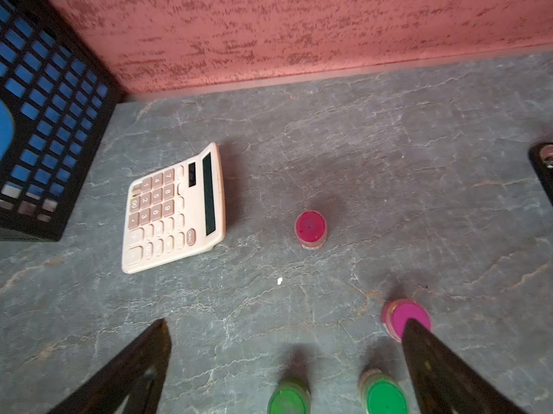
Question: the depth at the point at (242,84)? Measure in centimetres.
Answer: I'd estimate 38.9 centimetres.

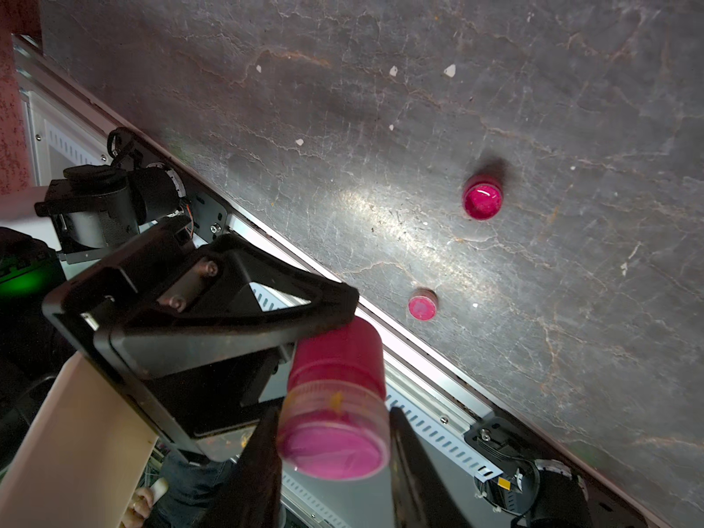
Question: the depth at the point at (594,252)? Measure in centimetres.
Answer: I'd estimate 27.5 centimetres.

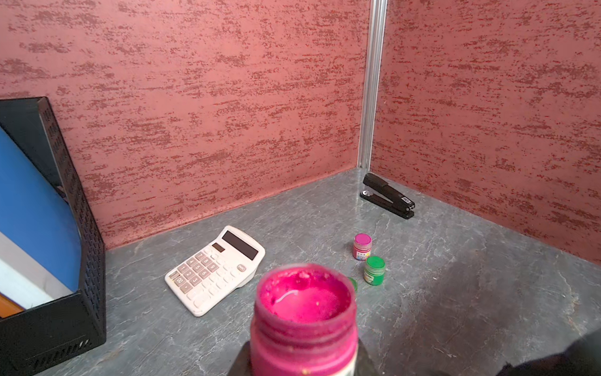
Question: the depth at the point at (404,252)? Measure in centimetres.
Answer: I'd estimate 52.4 centimetres.

